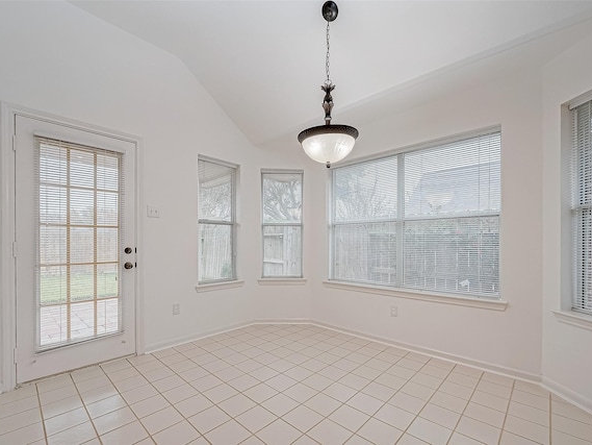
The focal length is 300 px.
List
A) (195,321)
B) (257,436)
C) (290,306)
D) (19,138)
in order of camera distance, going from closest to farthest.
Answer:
(257,436) → (19,138) → (195,321) → (290,306)

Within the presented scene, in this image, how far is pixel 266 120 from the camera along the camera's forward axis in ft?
12.3

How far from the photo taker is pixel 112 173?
2969 millimetres

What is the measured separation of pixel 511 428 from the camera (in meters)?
1.94

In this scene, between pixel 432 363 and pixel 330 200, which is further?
pixel 330 200

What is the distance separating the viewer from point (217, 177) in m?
4.00

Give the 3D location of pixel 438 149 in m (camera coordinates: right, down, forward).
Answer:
(1.56, -0.79, 3.23)

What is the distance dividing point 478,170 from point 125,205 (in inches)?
141

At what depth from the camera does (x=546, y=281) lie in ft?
8.24

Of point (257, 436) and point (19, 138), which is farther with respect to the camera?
point (19, 138)

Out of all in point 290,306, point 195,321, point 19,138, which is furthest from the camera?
point 290,306

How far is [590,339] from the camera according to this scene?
217cm

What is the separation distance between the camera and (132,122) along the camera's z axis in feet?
10.1

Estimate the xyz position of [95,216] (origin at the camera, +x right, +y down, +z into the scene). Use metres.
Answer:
(-1.92, -0.06, 2.84)

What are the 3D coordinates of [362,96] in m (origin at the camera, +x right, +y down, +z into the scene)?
(0.68, -1.29, 3.04)

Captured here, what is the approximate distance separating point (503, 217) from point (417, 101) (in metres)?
1.44

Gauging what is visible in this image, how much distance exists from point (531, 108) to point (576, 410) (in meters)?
2.42

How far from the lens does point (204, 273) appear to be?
382 cm

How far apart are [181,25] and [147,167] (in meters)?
1.44

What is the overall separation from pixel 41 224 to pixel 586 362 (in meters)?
4.47

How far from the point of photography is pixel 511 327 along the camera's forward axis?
8.78ft

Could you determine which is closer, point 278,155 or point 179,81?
point 179,81

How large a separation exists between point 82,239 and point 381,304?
3.21 m
